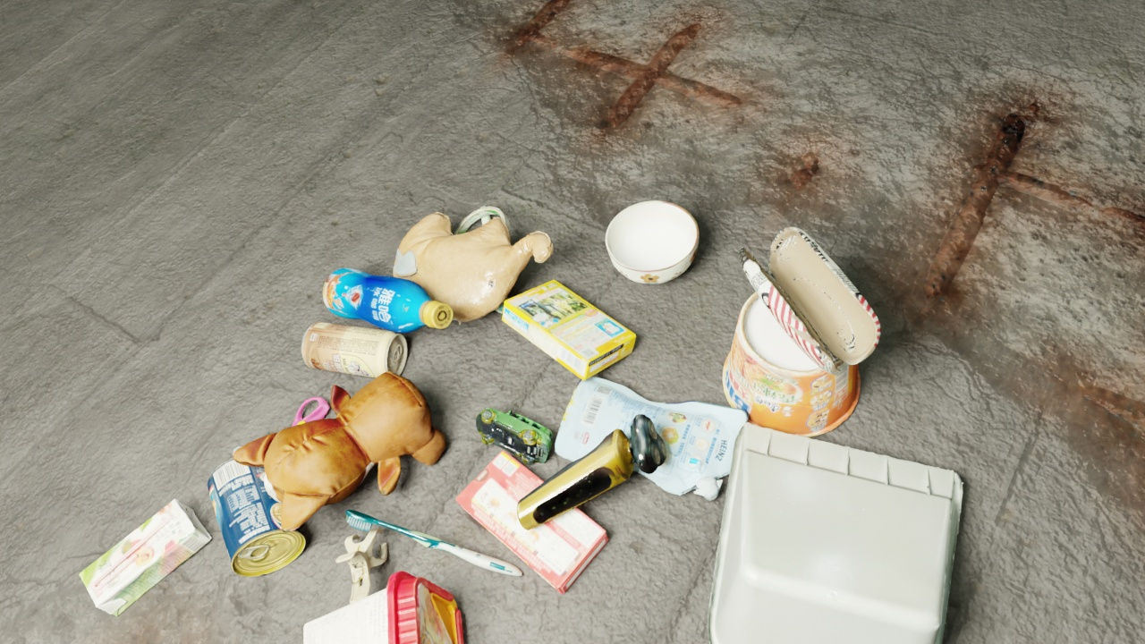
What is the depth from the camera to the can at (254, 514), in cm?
88.4
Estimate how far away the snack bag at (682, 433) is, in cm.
88.9
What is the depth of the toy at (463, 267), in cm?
100.9
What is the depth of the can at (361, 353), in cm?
99.9
